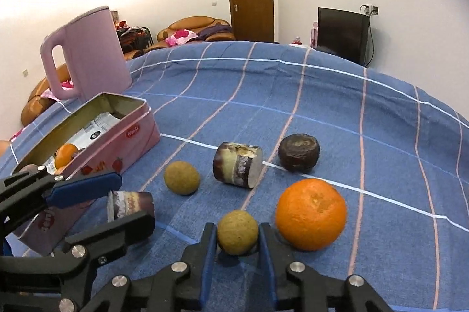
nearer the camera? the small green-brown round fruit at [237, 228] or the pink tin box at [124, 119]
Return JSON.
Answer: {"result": "small green-brown round fruit"}
